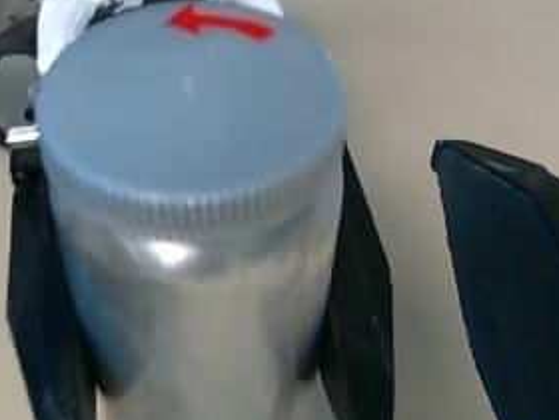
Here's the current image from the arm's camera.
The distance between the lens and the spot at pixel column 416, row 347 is 12.7 inches.
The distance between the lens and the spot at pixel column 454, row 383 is 12.3 inches.
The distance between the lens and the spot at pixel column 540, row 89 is 16.7 inches.
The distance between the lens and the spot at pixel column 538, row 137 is 15.8 inches.
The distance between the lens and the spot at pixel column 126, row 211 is 4.6 inches.
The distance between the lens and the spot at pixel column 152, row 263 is 4.9 inches.
